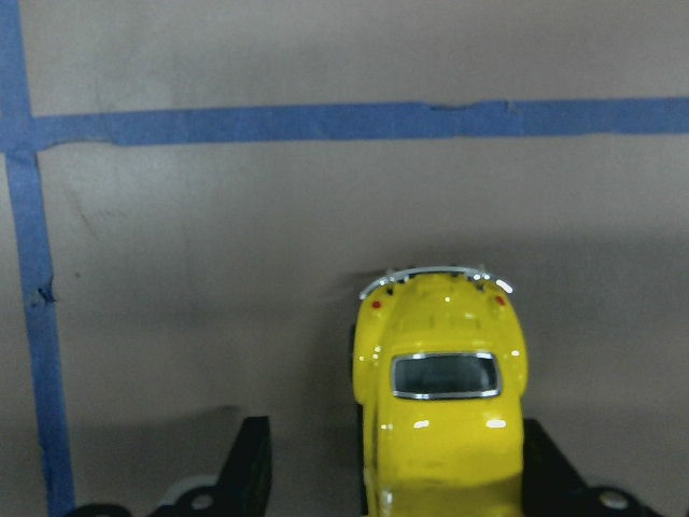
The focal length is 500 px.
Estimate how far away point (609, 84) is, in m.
0.14
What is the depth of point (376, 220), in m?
0.15
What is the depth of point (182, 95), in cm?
14.8
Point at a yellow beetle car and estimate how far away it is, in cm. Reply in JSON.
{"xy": [438, 354], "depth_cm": 12.2}
